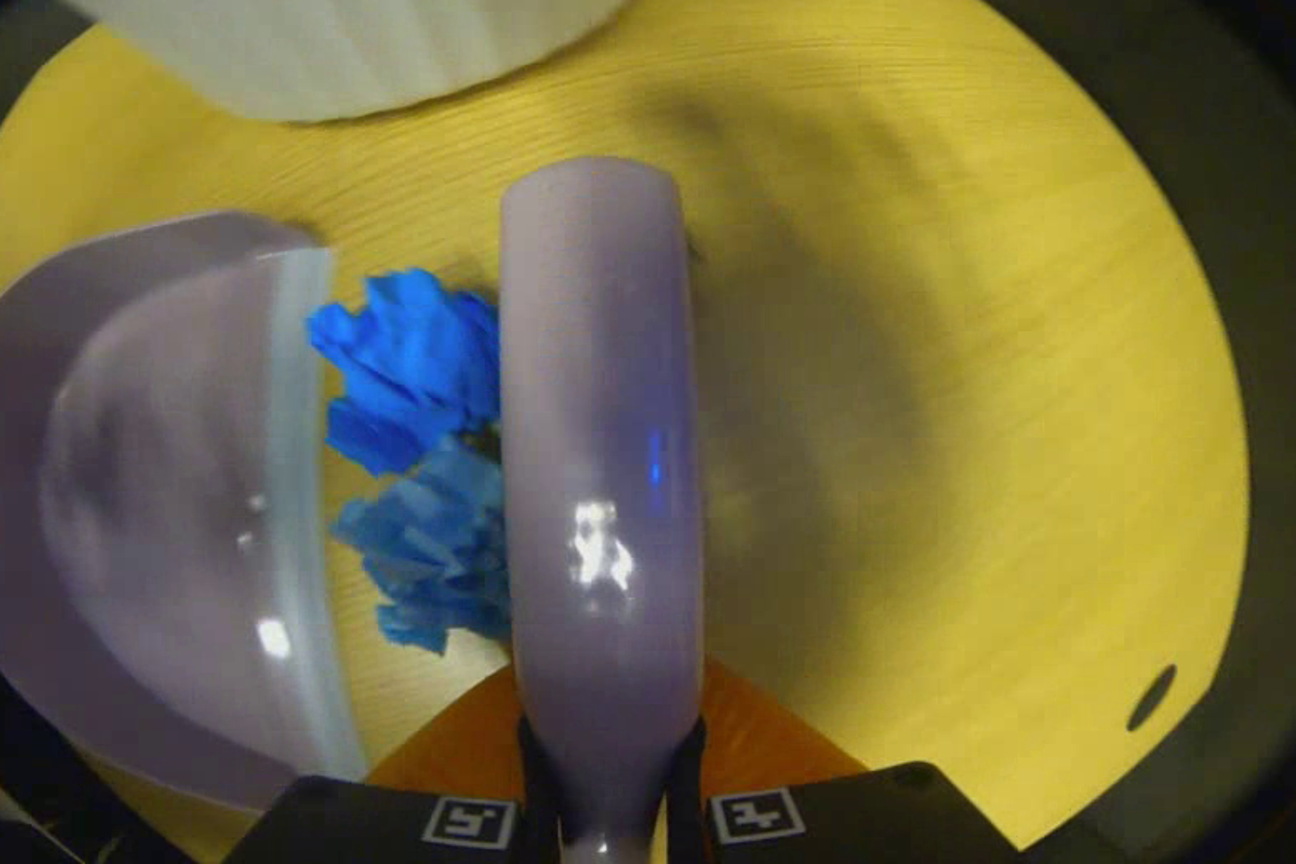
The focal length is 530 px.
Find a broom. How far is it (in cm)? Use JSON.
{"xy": [600, 491], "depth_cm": 9.0}
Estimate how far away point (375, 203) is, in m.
0.171
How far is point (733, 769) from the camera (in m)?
0.077
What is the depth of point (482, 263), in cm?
16.8
